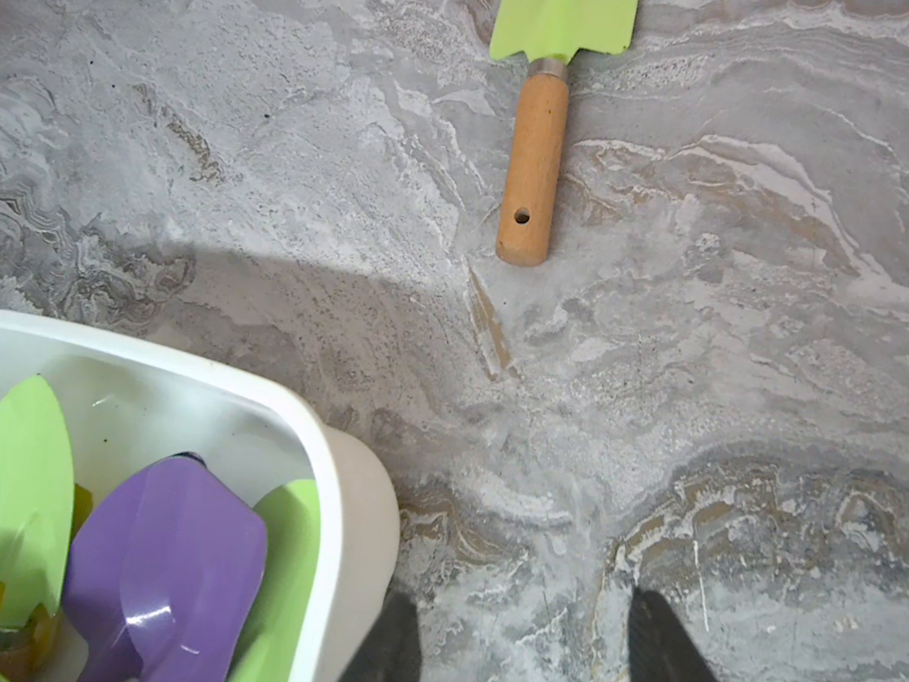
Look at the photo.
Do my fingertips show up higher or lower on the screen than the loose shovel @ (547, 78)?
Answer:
lower
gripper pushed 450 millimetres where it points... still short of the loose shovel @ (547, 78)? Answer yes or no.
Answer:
no
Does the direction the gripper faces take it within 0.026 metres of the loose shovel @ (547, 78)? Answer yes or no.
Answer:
no
